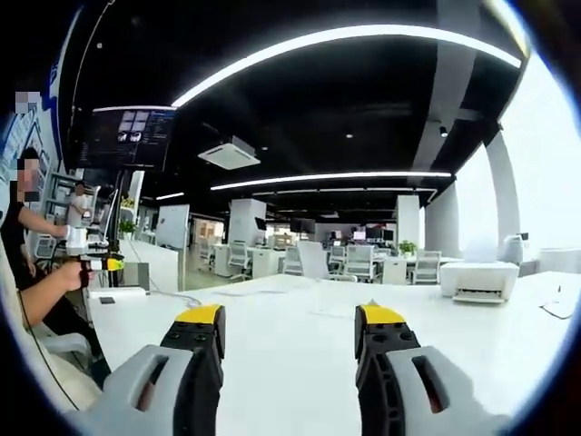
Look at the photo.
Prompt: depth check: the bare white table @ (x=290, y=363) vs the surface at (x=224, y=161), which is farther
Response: the surface at (x=224, y=161)

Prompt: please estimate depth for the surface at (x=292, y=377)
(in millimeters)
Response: 240 millimeters

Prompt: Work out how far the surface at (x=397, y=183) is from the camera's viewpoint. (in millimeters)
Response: 4523 millimeters

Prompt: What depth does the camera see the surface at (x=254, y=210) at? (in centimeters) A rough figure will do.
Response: 512 centimeters

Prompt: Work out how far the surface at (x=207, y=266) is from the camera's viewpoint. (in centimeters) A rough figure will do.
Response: 468 centimeters

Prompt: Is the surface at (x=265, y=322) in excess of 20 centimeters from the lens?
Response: yes

